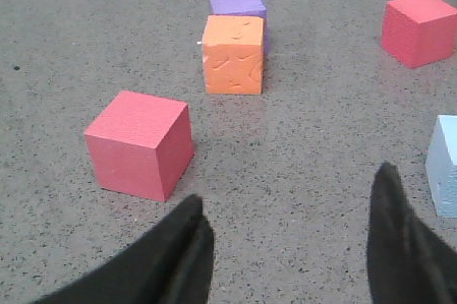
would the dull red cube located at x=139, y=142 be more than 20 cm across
no

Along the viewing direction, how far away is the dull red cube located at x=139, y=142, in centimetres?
38.0

